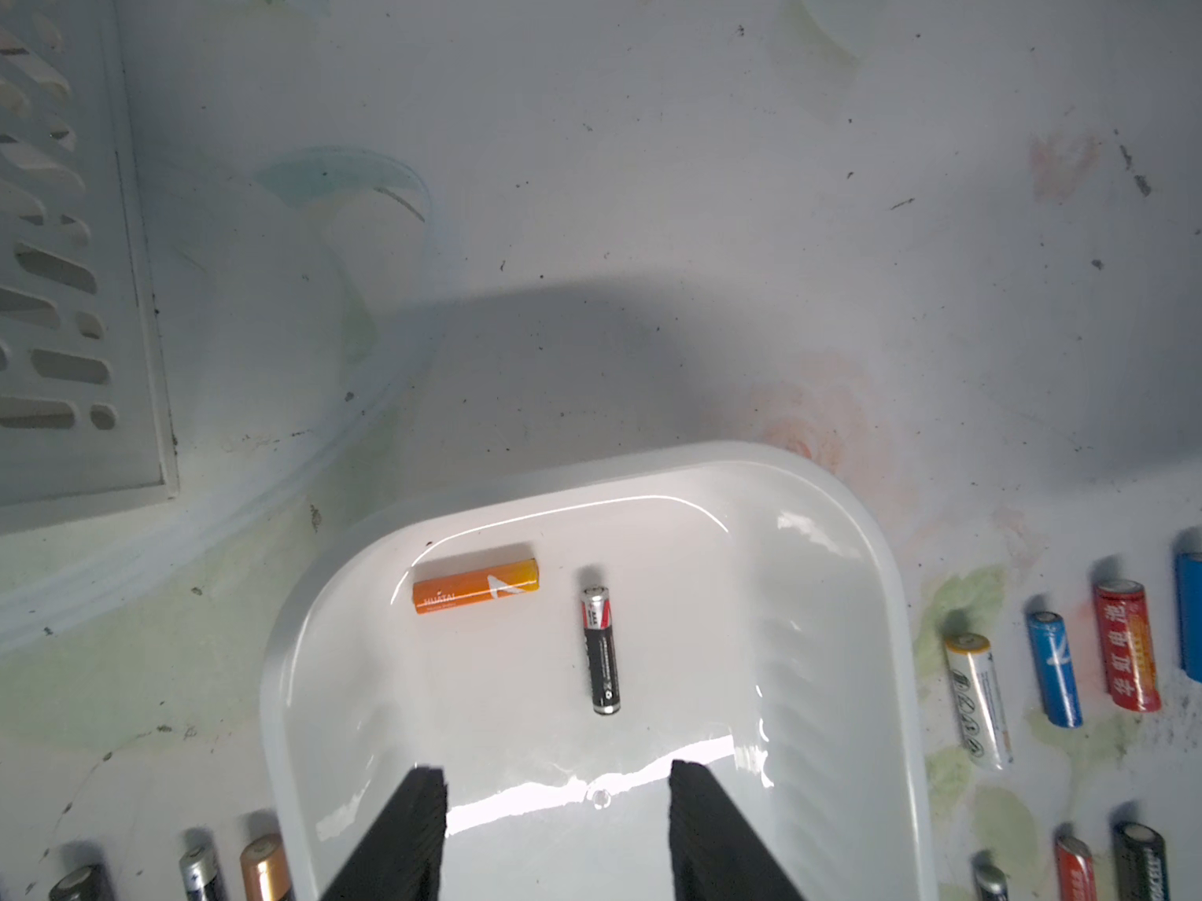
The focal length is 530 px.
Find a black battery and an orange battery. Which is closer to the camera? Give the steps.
Black battery: pixel (1136, 840), depth ≈ 21.9 cm
Orange battery: pixel (512, 579), depth ≈ 18.3 cm
Comparison: 18.3 < 21.9
Closer: orange battery
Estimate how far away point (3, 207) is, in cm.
13.0
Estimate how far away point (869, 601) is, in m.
0.142
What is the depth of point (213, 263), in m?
0.174
